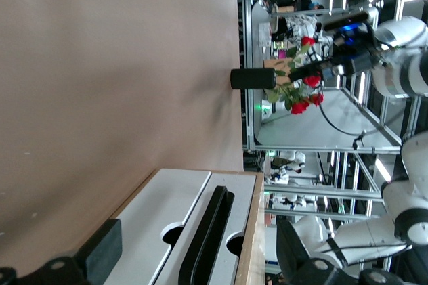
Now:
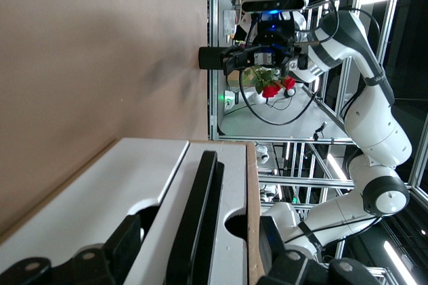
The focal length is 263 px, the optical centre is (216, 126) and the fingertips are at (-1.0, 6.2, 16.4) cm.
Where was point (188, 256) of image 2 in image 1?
[192, 265]
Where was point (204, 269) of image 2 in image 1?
[206, 275]
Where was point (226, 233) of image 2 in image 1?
[226, 250]
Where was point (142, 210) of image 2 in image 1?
[170, 230]
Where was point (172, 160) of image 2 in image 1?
[196, 190]
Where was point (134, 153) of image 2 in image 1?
[169, 182]
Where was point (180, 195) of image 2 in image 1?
[197, 220]
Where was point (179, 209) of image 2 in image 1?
[194, 231]
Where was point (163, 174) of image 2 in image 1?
[188, 202]
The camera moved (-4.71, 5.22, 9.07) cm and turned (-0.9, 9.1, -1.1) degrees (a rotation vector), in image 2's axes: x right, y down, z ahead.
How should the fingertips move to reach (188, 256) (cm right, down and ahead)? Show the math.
In image 1: (192, 265)
Lens distortion: small
Without the rotation = (192, 265) rotated by (0.9, -9.1, 1.1) degrees = (147, 263)
Parallax in x = 147 − 188 = -41 px
Pixels from centre = 147 − 216 = -69 px
Depth = (focal length × move right − pixels from centre × move ahead) / parallax = (263 × (-4.71) − (-69) × 9.07) / (-41) = (-1238.73 − (-625.83)) / (-41) = -612.9 / (-41) = 14.9 cm
Right of the camera = (x − centre x) × depth / focal length = (188 − 216) × 14.9 / 263 = -1.6 cm
Down from the camera = (y − centre y) × depth / focal length = (256 − 126) × 14.9 / 263 = 7.4 cm
From the fingertips = (right, down, depth) − fingertips = (-1.6, 7.4, 14.9) − (-1.0, 6.2, 16.4) = (-0.6, 1.2, -1.5) cm
Is that point where the fingertips would close? maybe
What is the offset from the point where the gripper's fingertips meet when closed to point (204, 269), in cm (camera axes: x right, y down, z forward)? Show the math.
In image 1: (206, 275)
Lens distortion: small
Without the rotation = (206, 275) rotated by (0.9, -9.1, 1.1) degrees = (161, 272)
Parallax in x = 161 − 204 = -43 px
Pixels from centre = 161 − 216 = -55 px
Depth = (focal length × move right − pixels from centre × move ahead) / parallax = (263 × (-4.71) − (-55) × 9.07) / (-43) = (-1238.73 − (-498.85)) / (-43) = -739.88 / (-43) = 17.2 cm
Right of the camera = (x − centre x) × depth / focal length = (204 − 216) × 17.2 / 263 = -0.8 cm
Down from the camera = (y − centre y) × depth / focal length = (269 − 126) × 17.2 / 263 = 9.4 cm
From the fingertips = (right, down, depth) − fingertips = (-0.8, 9.4, 17.2) − (-1.0, 6.2, 16.4) = (0.2, 3.2, 0.8) cm
Is that point where the fingertips would close? no
